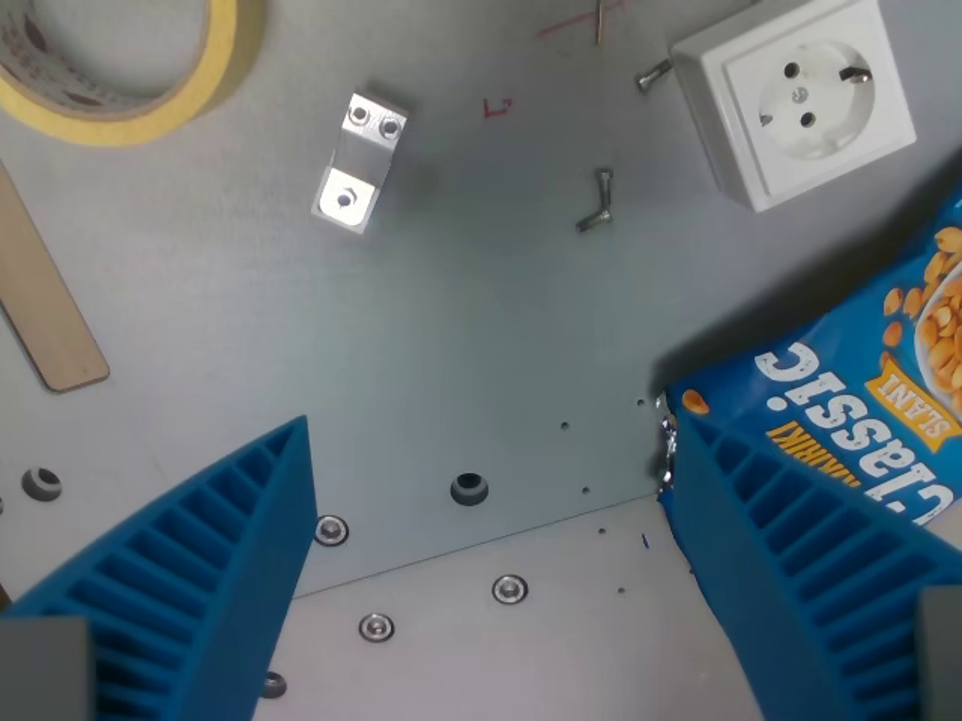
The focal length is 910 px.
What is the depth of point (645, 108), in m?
0.360
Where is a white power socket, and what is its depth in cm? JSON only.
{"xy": [794, 95], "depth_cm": 33.3}
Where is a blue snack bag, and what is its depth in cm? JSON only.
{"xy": [874, 361], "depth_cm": 36.6}
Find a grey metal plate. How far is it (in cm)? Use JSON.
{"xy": [451, 346], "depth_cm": 40.1}
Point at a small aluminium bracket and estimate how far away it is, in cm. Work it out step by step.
Location: (361, 161)
Endpoints: (337, 225), (382, 100)
Size in the image = √((382 - 337)² + (225 - 100)²) = 133 px
Physical size ≈ 5.2 cm
Depth = focal length · physical size / size in the image = 910 · 5.2 / 133 = 35.6 cm
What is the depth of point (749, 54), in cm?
31.8
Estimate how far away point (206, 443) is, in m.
0.418
